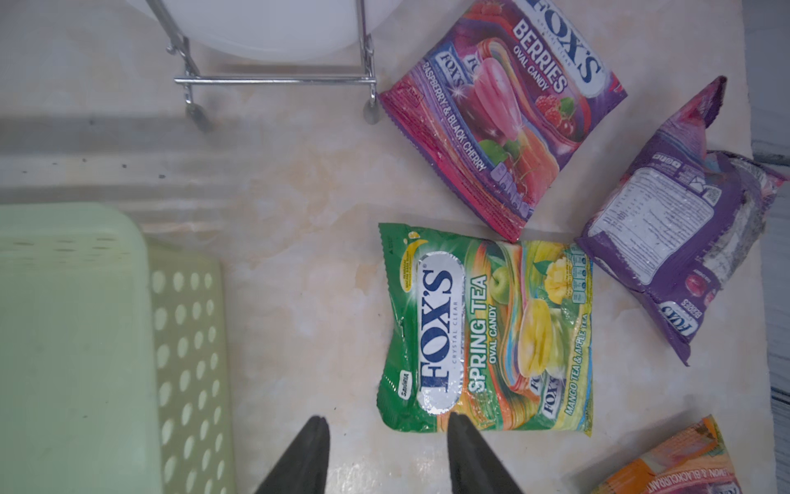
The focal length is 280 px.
Prompt: What's the spacing between the jaw tips and the basket at (116, 398) in meters? No need to be exact. Number only.
Response: 0.18

Prompt: For alignment with the green candy packet at (489, 355), would you move the gripper left or right?
Response: right

Prompt: Give the along-axis distance from the fingertip plane to the green candy packet at (489, 355). In meters, please. No need to be exact. Number only.
Response: 0.09

